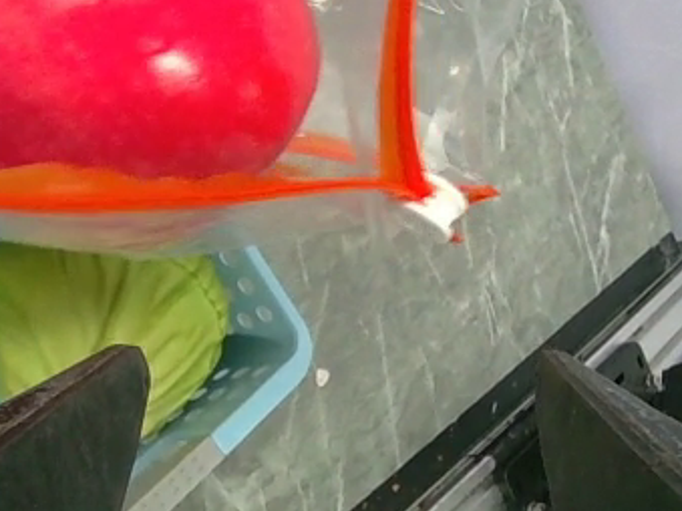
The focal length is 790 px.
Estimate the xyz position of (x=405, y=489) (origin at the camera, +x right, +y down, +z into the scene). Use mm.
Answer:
(39, 142, 474)

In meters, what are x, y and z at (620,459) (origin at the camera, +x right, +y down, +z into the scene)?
(0.036, 0.026, 0.099)

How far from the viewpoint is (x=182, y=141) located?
134mm

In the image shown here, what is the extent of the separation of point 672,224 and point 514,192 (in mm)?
272

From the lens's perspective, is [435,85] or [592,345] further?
[592,345]

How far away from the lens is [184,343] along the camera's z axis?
301 mm

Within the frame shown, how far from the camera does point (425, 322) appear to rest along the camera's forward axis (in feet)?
1.64

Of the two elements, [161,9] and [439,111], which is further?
[439,111]

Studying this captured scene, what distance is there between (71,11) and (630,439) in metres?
0.10

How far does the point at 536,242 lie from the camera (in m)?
0.59

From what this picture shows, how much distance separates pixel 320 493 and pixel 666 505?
35.7 cm

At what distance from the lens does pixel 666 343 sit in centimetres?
67.0

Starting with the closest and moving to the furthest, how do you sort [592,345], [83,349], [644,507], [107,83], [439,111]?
1. [644,507]
2. [107,83]
3. [83,349]
4. [439,111]
5. [592,345]

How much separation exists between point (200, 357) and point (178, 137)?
191 mm

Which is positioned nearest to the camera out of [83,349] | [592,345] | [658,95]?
[83,349]

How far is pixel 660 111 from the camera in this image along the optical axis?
29.00 inches

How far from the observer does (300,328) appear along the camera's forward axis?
13.34 inches

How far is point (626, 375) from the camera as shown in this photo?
0.60 metres

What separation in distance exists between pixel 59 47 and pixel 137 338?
6.93 inches

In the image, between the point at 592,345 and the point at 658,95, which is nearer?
the point at 592,345

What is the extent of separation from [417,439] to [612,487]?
0.38m

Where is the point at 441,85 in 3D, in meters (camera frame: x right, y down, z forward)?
(0.070, -0.117, 0.542)

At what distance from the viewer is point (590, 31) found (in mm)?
706
